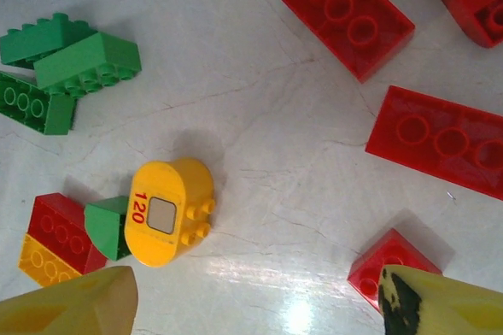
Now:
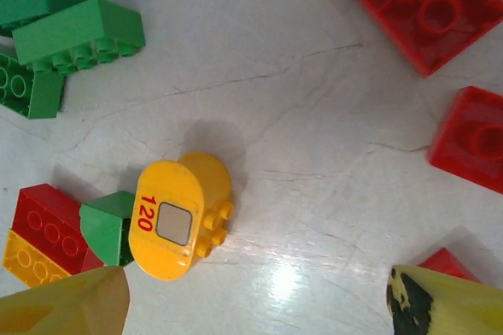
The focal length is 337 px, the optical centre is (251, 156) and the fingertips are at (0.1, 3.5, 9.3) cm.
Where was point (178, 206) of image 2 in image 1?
[164, 200]
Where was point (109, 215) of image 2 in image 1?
[108, 212]
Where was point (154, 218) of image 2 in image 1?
[146, 211]
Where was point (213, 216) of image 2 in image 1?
[194, 207]
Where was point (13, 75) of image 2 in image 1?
[33, 99]
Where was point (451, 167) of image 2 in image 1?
[386, 154]
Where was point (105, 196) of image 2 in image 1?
[107, 199]
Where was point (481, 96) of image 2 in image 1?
[399, 93]
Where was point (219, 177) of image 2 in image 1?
[201, 176]
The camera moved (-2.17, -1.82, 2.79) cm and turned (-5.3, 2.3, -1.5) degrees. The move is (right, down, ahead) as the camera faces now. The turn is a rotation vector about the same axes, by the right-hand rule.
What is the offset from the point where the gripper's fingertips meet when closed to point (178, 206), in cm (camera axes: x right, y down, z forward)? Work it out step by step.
Match in image 1: (164, 200)
Lens distortion: small
Without the rotation = (164, 200) rotated by (5.3, -2.3, 1.5) degrees = (149, 166)
Shift in y = 166 - 206 = -40 px
Pixels from centre = 166 - 156 = 10 px
Depth = (focal length * move down - pixels from centre * move ahead) / shift = (337 * (-1.82) - 10 * 2.79) / (-40) = (-613.34 - 27.9) / (-40) = -641.24 / (-40) = 16.0 cm
Right of the camera = (x - centre x) * depth / focal length = (178 - 251) * 16.0 / 337 = -3.5 cm
Down from the camera = (y - centre y) * depth / focal length = (206 - 156) * 16.0 / 337 = 2.4 cm
From the fingertips = (right, down, depth) - fingertips = (-3.5, 2.4, 16.0) - (0.1, 3.5, 9.3) = (-3.6, -1.1, 6.7) cm
Between the fingers? no
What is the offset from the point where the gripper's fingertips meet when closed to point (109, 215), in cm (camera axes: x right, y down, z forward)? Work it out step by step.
Match in image 1: (108, 212)
Lens distortion: small
Without the rotation = (108, 212) rotated by (5.3, -2.3, 1.5) degrees = (92, 177)
Shift in y = 177 - 215 = -38 px
Pixels from centre = 177 - 156 = 21 px
Depth = (focal length * move down - pixels from centre * move ahead) / shift = (337 * (-1.82) - 21 * 2.79) / (-38) = (-613.34 - 58.59) / (-38) = -671.93 / (-38) = 17.7 cm
Right of the camera = (x - centre x) * depth / focal length = (109 - 251) * 17.7 / 337 = -7.5 cm
Down from the camera = (y - centre y) * depth / focal length = (215 - 156) * 17.7 / 337 = 3.1 cm
From the fingertips = (right, down, depth) - fingertips = (-7.5, 3.1, 17.7) - (0.1, 3.5, 9.3) = (-7.6, -0.4, 8.4) cm
Between the fingers? no
